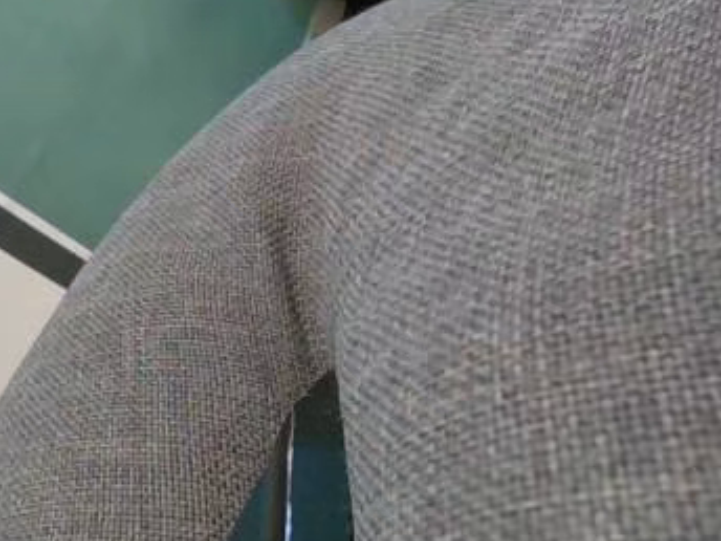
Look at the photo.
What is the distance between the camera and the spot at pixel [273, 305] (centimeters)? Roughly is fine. 11 cm
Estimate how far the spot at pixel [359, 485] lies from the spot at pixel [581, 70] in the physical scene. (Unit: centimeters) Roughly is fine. 4 cm
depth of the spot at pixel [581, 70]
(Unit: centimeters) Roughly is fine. 8 cm
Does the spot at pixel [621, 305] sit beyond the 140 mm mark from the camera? Nope
